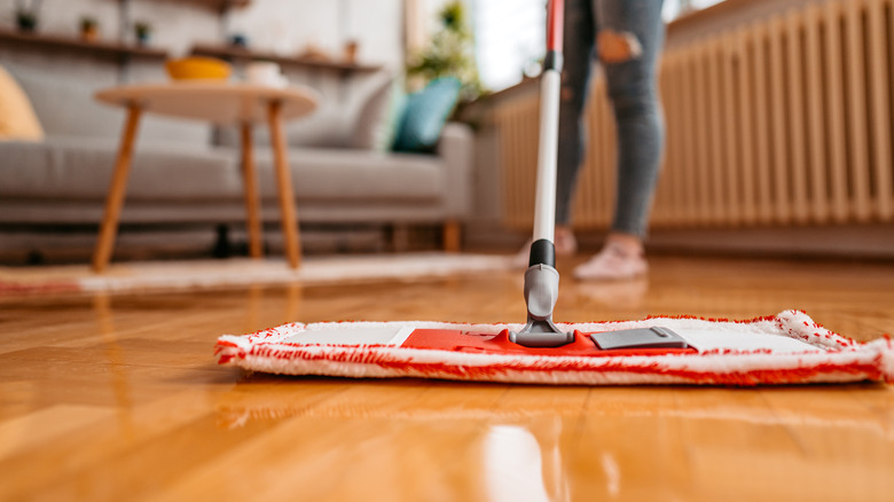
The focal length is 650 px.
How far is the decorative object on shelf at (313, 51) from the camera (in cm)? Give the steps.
Edges: (298, 54), (332, 58)
True size ≈ 19.6 cm
Size in pixels = √((332 - 298)² + (58 - 54)²) = 34 px
Distance = focal length · true size / size in pixels = 650 · 19.6 / 34 = 374.7 cm
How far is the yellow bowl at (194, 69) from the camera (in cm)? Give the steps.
Edges: (165, 68), (231, 67)
True size ≈ 17.4 cm
Size in pixels = √((231 - 165)² + (68 - 67)²) = 66 px
Distance = focal length · true size / size in pixels = 650 · 17.4 / 66 = 171.4 cm
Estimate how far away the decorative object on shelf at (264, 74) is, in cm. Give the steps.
Edges: (244, 73), (288, 80)
True size ≈ 11.8 cm
Size in pixels = √((288 - 244)² + (80 - 73)²) = 45 px
Distance = focal length · true size / size in pixels = 650 · 11.8 / 45 = 170.4 cm
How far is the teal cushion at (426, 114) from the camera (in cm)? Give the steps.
Edges: (443, 77), (406, 151)
True size ≈ 34.6 cm
Size in pixels = √((443 - 406)² + (151 - 77)²) = 83 px
Distance = focal length · true size / size in pixels = 650 · 34.6 / 83 = 271.0 cm
